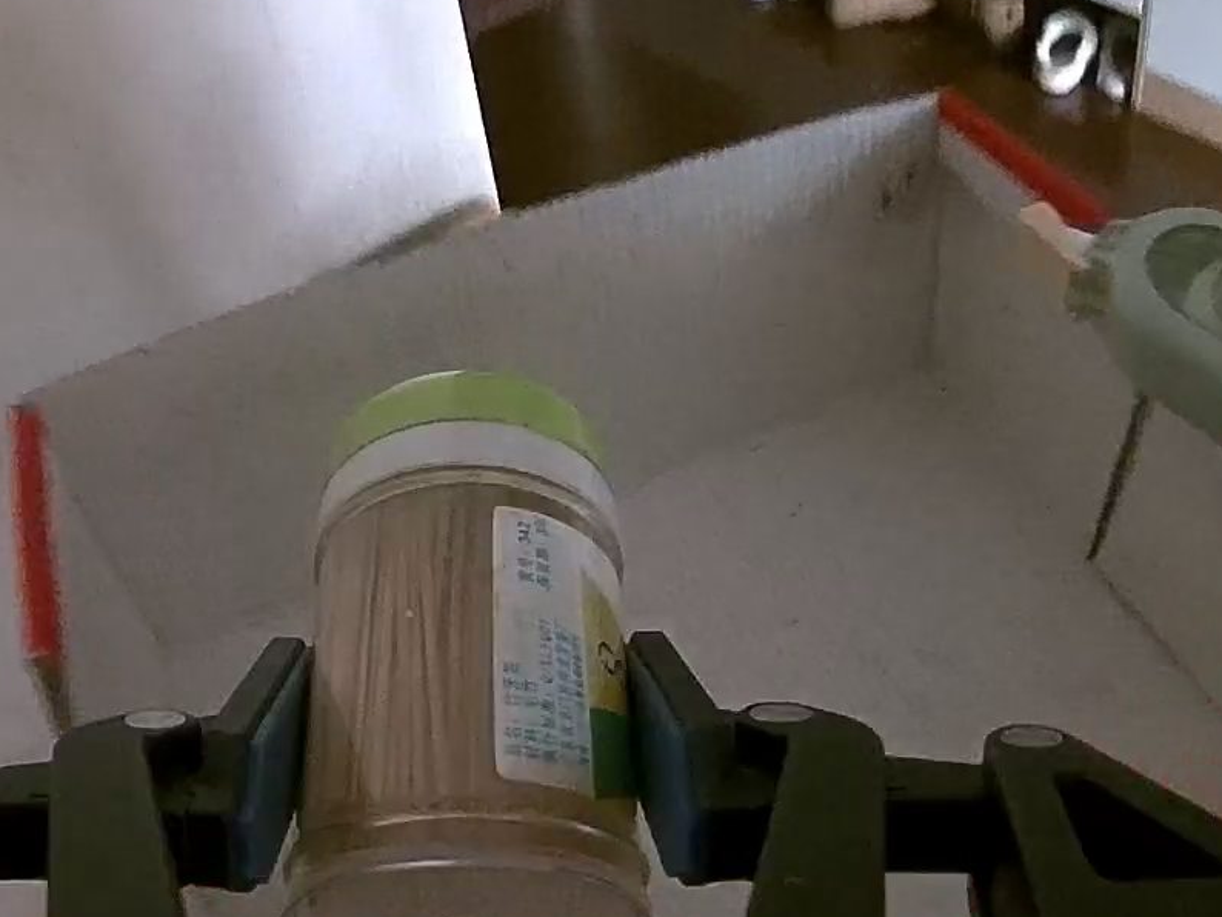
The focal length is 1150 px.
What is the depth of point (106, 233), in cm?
107.1
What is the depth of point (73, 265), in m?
1.065
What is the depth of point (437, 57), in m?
1.186
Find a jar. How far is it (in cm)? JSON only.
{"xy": [465, 788], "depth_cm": 10.3}
